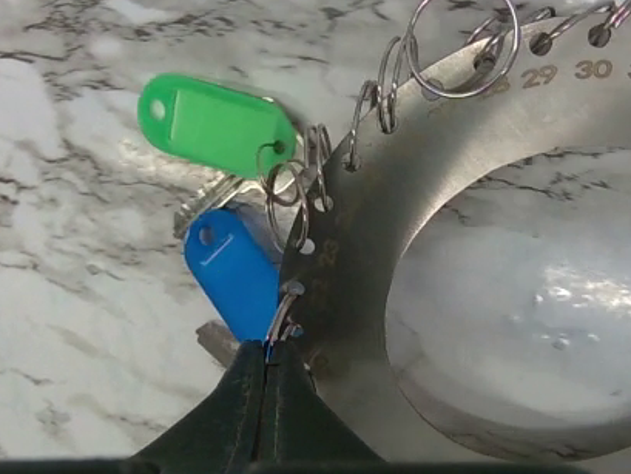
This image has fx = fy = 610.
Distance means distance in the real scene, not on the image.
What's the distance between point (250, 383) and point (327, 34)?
roughly 94 mm
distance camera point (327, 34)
roughly 158 mm
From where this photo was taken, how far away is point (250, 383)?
roughly 109 mm
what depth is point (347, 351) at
roughly 156 mm
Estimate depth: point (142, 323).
roughly 204 mm
